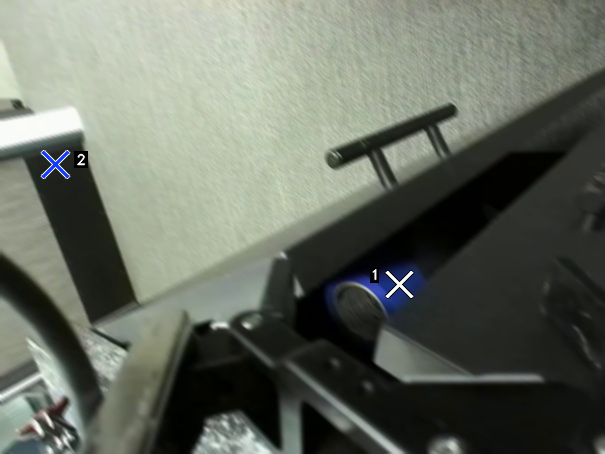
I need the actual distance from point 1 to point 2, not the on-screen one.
7.4 ft

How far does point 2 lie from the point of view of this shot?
7.6 ft

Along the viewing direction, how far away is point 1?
1.7 ft

